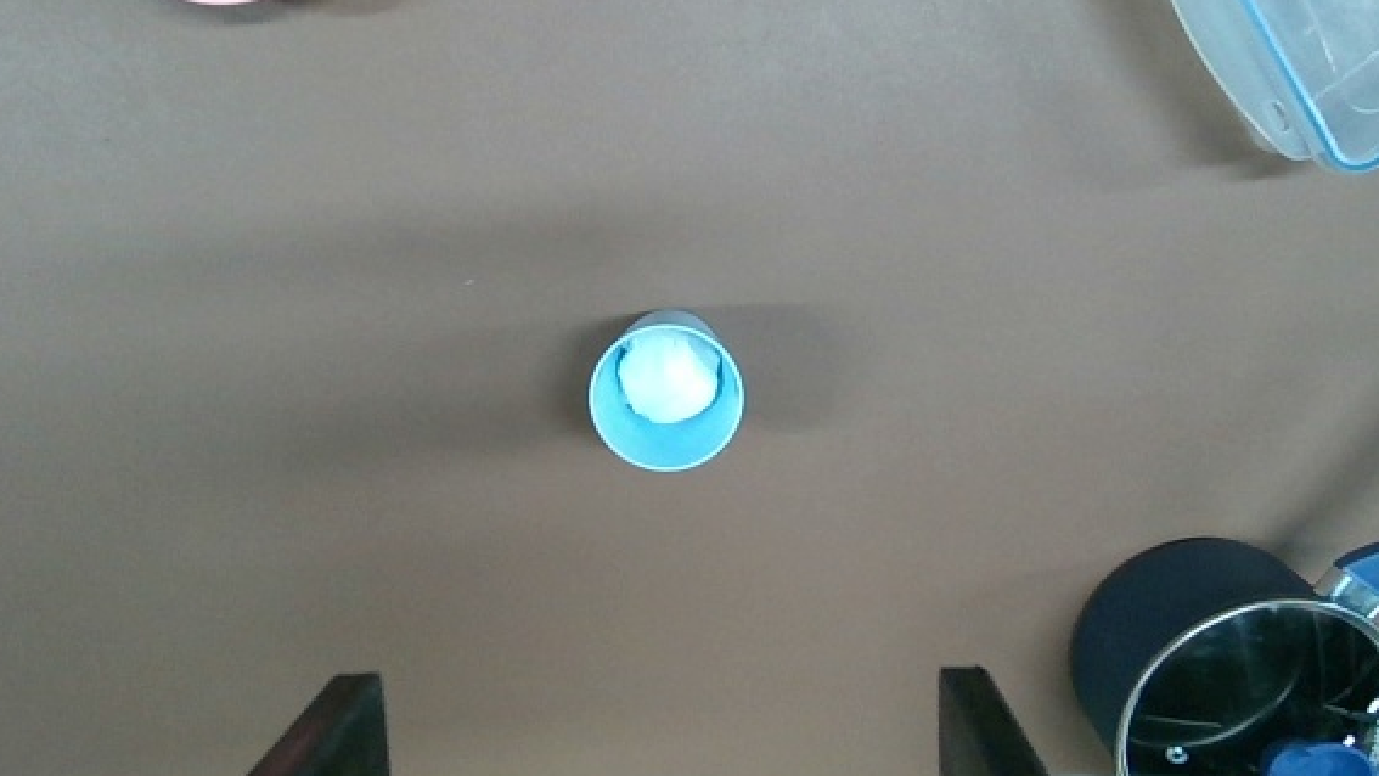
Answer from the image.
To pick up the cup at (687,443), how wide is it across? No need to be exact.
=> 3 inches
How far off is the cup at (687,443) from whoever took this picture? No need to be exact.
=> Its depth is about 20 inches.
